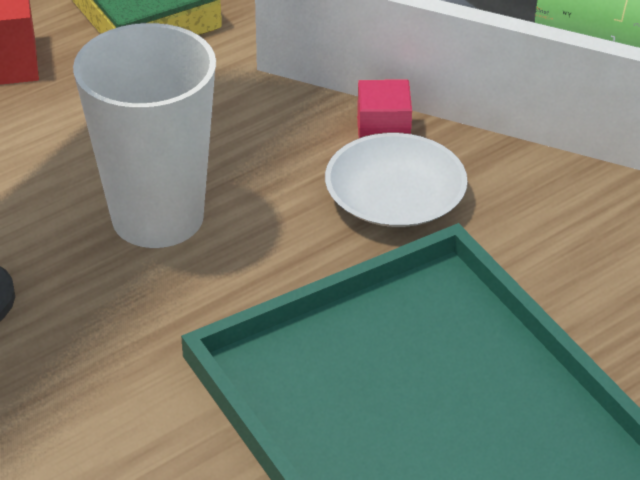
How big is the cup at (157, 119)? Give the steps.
Physical size ≈ 12.0 cm
Edge pixels: (133, 24), (188, 237)
Size in the image = √((188 - 133)² + (237 - 24)²) = 220 px
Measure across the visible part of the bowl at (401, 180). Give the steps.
Physical size ≈ 8.0 cm
Edge pixels: (325, 180), (466, 180)
Size in the image = 466 - 325 = 141 px
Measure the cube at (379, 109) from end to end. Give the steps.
Physical size ≈ 3.1 cm
Edge pixels: (357, 109), (411, 109)
Size in the image = 411 - 357 = 54 px
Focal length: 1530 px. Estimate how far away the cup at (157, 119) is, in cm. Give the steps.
Depth = focal length × physical size / size in the image = 1530 × 12.0 / 220 = 83.5 cm
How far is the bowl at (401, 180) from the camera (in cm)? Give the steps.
Depth = focal length × physical size / size in the image = 1530 × 8.0 / 141 = 86.8 cm
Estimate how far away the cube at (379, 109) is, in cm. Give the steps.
Depth = focal length × physical size / size in the image = 1530 × 3.1 / 54 = 87.8 cm
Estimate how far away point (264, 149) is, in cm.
90.7
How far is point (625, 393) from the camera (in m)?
0.746
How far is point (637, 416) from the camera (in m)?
0.735
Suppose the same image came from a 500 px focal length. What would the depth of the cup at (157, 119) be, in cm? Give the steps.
Depth = focal length × physical size / size in the image = 500 × 12.0 / 220 = 27.3 cm
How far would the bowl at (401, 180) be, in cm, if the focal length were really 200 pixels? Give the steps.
Depth = focal length × physical size / size in the image = 200 × 8.0 / 141 = 11.3 cm
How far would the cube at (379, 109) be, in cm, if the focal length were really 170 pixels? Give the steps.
Depth = focal length × physical size / size in the image = 170 × 3.1 / 54 = 9.8 cm
